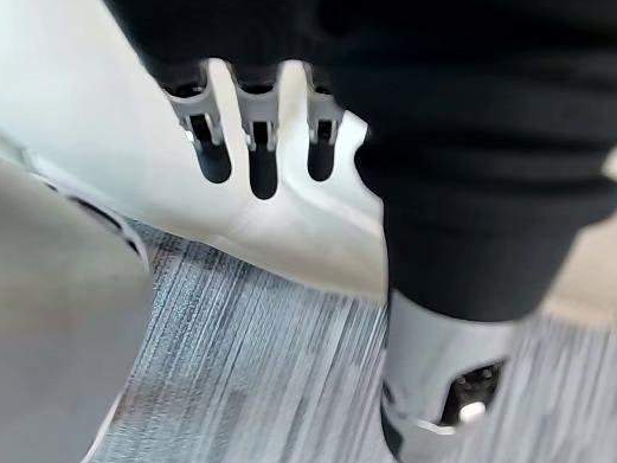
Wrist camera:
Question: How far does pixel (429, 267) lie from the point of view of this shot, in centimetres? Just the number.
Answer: 9.5

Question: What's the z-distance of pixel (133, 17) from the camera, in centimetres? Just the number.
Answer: 8.9

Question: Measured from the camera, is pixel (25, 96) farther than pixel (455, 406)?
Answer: Yes.

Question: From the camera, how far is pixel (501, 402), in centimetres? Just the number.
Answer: 78.0

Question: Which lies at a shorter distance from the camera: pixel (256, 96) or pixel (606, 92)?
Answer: pixel (606, 92)

